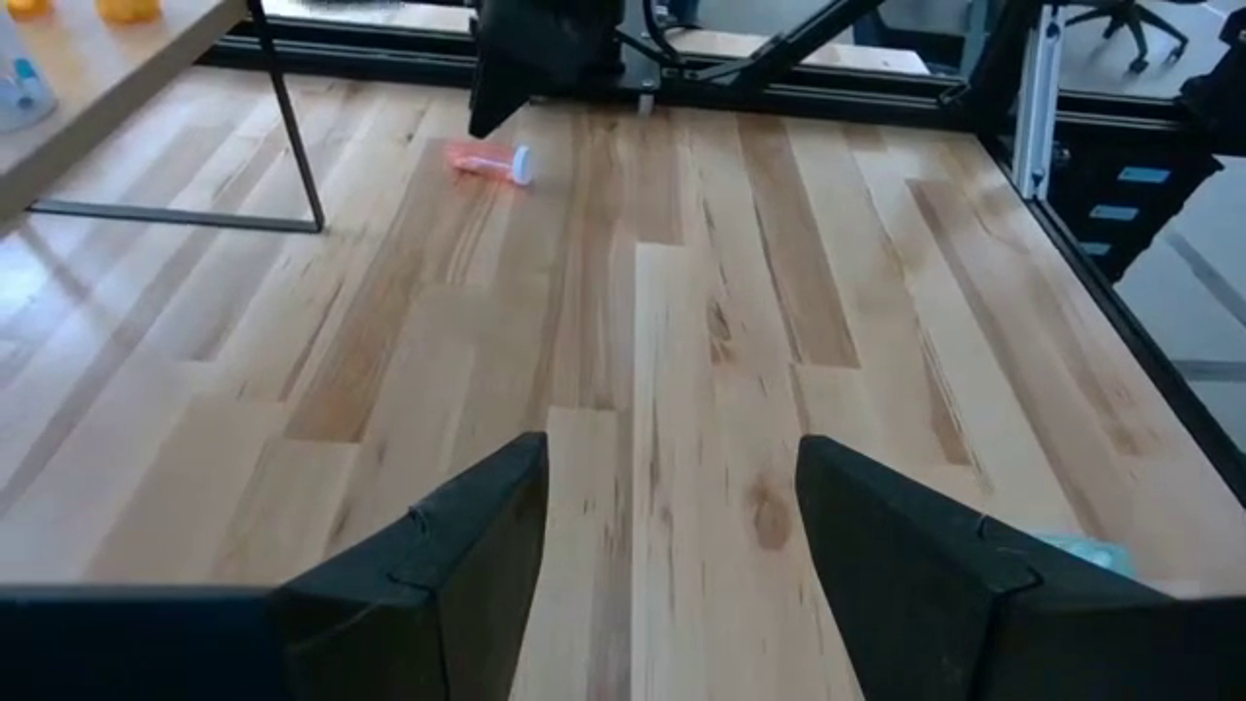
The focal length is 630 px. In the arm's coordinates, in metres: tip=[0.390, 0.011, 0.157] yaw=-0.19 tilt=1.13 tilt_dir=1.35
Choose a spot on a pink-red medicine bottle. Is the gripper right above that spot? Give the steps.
Pink-red medicine bottle: at (499, 162)
Where the gripper would land: below the picture
Error right in the picture: about -0.098 m
Error up in the picture: about 0.371 m
Picture right, in the arm's axes = (cos(yaw), sin(yaw)) = (cos(-0.19), sin(-0.19)) = (0.982, -0.189)
Picture up, in the arm's axes = (-sin(yaw), cos(yaw)) = (0.189, 0.982)
Move = error right * picture right + error up * picture up = -0.098 * (0.982, -0.189) + 0.371 * (0.189, 0.982) = (-0.026, 0.383) m
New position = tip + move = (0.390, 0.011) + (-0.026, 0.383) = (0.364, 0.394) m
Distance to move = sqrt((-0.026)^2 + 0.383^2) = 0.384 m
Lined up (within 0.02 m)? 0.384 >= 0.02, so no
